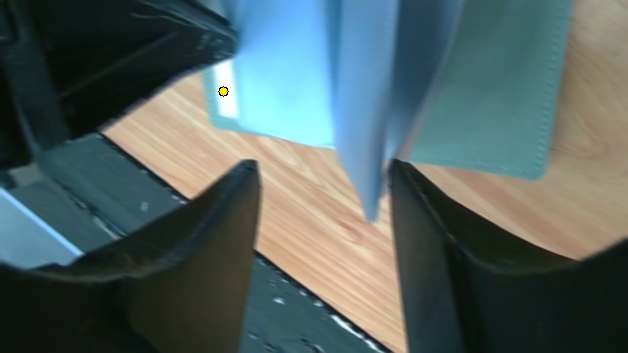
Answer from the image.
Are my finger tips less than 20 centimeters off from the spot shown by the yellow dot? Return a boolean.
True

